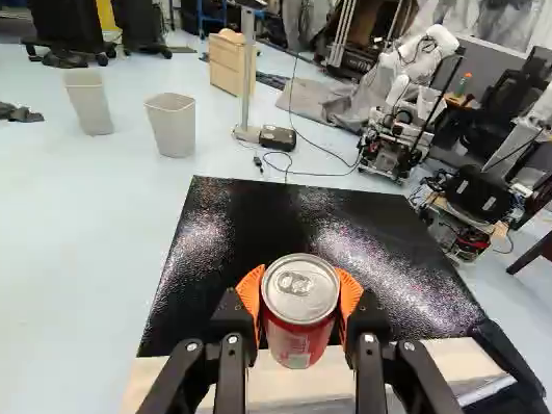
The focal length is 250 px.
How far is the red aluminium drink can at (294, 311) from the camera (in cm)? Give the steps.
Physical size ≈ 4.1 cm
Endpoints: (265, 311), (333, 311)
Apparent size = 333 − 265 = 68 px
Depth = focal length × physical size / apparent size = 250 × 4.1 / 68 = 15.1 cm
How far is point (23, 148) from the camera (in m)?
1.66
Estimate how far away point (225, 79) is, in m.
3.09
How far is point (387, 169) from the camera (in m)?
2.24
